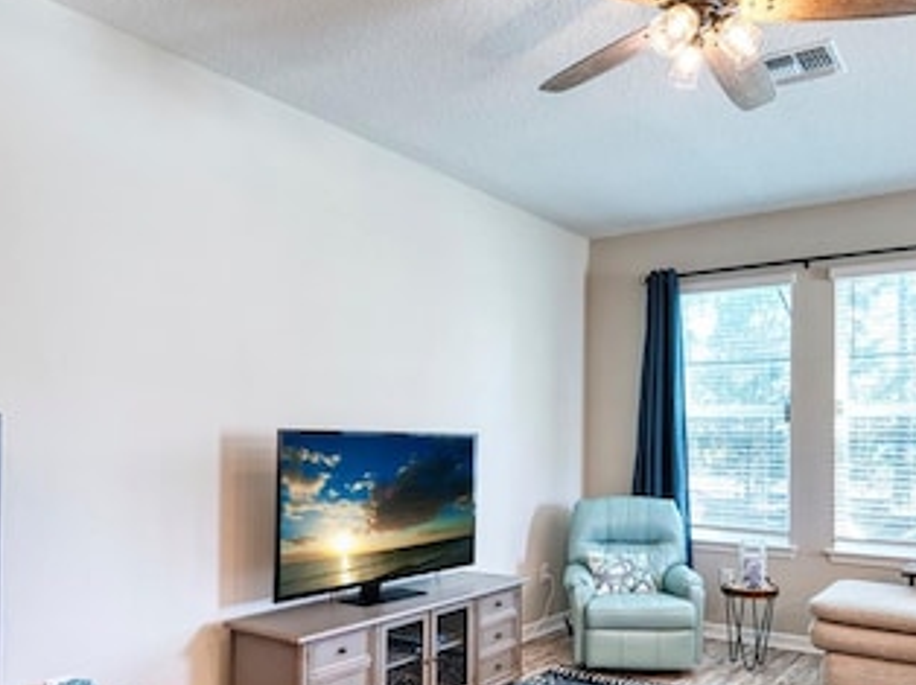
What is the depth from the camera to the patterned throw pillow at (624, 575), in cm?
465.2
